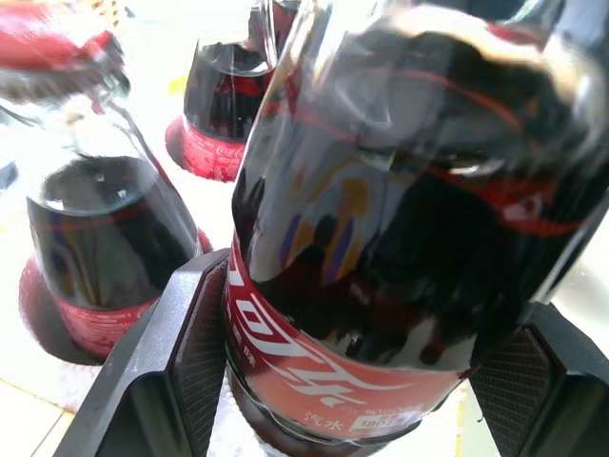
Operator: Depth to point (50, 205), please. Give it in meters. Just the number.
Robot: 0.104
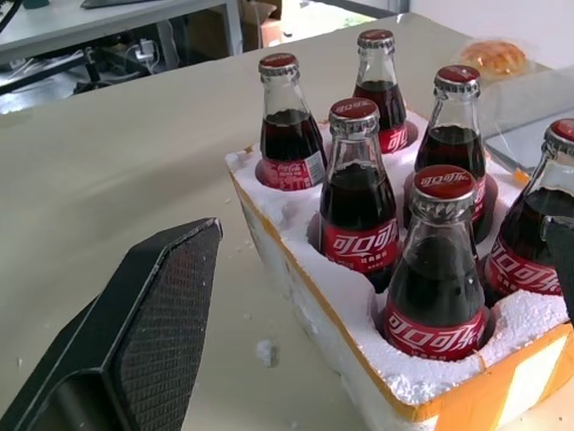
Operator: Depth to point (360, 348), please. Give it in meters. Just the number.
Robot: 0.231
